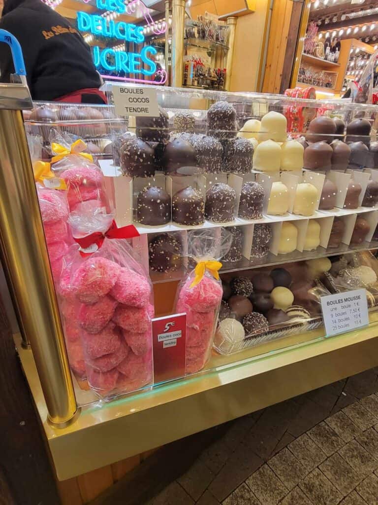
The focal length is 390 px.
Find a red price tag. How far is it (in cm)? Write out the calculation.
Position in the image: (169, 347)
Edge pixels: (167, 379), (172, 315)
Span in the image = sqrt((172 - 167)^2 + (379 - 315)^2) = 64 px
Actual span: about 10.0 cm
Depth = focal length * actual span / span in the image = 390 * 10.0 / 64 = 60.9 cm
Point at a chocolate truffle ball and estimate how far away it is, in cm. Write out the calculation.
Position in the image: (137, 158)
Edge pixels: (127, 137), (146, 176)
Span in the image = sqrt((146 - 127)^2 + (176 - 137)^2) = 43 px
Actual span: about 7.1 cm
Depth = focal length * actual span / span in the image = 390 * 7.1 / 43 = 64.4 cm
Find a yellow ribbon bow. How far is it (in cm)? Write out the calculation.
Position in the image: (71, 151)
Edge pixels: (53, 151), (91, 154)
Span in the image = sqrt((91 - 53)^2 + (154 - 151)^2) = 38 px
Actual span: about 7.0 cm
Depth = focal length * actual span / span in the image = 390 * 7.0 / 38 = 71.8 cm
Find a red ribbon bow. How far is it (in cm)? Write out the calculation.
Position in the image: (100, 237)
Edge pixels: (80, 246), (135, 228)
Span in the image = sqrt((135 - 80)^2 + (246 - 228)^2) = 58 px
Actual span: about 8.0 cm
Depth = focal length * actual span / span in the image = 390 * 8.0 / 58 = 53.8 cm
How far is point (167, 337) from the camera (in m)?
0.587
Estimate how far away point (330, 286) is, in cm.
94.8
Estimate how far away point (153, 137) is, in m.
0.668
